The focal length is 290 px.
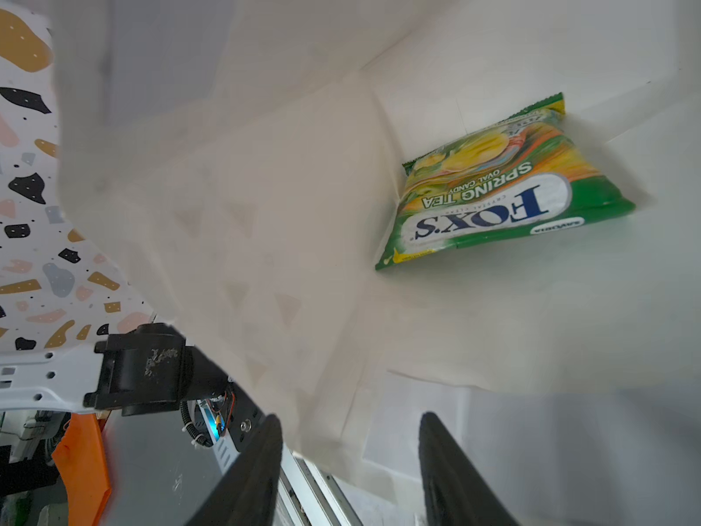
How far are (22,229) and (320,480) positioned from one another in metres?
0.565

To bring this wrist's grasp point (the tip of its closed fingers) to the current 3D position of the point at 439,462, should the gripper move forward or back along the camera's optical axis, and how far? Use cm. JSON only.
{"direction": "back", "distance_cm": 2.1}

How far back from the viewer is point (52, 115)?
0.427 meters

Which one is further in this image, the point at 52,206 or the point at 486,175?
the point at 52,206

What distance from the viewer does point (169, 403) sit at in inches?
12.54

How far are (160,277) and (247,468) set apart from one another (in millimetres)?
61

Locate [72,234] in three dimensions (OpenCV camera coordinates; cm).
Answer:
(-47.4, -4.5, 49.9)

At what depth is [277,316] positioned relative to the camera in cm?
13.3

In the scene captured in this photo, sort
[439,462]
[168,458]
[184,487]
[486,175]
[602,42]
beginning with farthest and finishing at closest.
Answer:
[168,458], [184,487], [602,42], [486,175], [439,462]

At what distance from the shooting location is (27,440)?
39.08 inches

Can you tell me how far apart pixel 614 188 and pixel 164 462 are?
621 millimetres

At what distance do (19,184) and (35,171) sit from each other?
0.090ft

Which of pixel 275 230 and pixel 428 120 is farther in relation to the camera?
pixel 428 120

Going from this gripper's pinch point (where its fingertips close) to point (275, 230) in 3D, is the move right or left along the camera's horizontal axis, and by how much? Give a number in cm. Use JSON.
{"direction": "left", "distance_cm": 3.6}

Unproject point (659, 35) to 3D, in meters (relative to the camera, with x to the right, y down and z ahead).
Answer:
(0.219, -0.151, 0.208)

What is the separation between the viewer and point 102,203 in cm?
8.4

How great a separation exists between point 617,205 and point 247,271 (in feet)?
0.583

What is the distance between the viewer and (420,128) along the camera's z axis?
281 mm

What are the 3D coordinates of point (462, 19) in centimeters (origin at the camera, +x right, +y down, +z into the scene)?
(8.7, -17.8, 22.9)

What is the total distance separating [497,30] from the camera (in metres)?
0.228

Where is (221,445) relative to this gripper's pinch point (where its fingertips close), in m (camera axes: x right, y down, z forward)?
(-0.169, 0.174, 0.293)

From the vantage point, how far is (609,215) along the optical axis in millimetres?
145

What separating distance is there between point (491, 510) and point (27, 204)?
664mm

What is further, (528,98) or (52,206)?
(52,206)

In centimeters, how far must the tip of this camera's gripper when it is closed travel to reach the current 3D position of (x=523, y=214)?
14.5

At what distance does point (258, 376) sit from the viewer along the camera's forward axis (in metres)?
0.119

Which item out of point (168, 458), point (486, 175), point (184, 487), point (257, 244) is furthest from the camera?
point (168, 458)
